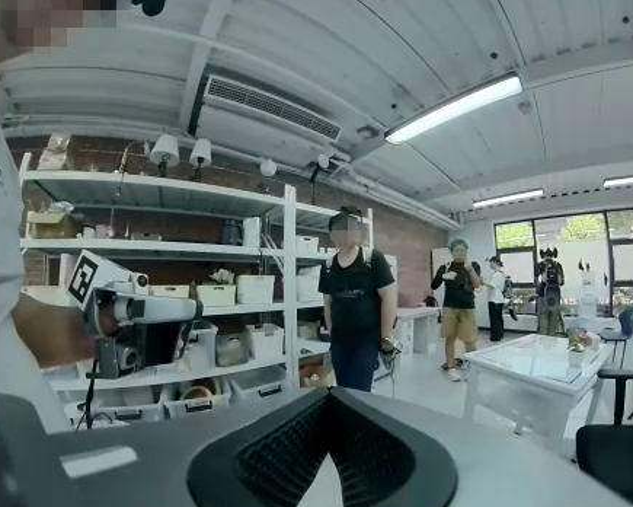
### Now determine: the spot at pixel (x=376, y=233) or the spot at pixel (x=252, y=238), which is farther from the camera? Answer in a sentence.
Checking the spot at pixel (x=376, y=233) against the spot at pixel (x=252, y=238), the farther from the camera turns out to be the spot at pixel (x=376, y=233).

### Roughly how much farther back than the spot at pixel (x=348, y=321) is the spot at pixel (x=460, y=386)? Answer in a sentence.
The offset in depth of the spot at pixel (x=460, y=386) relative to the spot at pixel (x=348, y=321) is 0.6 metres.

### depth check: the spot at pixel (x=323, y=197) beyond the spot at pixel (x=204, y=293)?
Yes.

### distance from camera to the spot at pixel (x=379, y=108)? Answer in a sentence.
Measured from the camera, the spot at pixel (x=379, y=108) is 2.0 metres away.

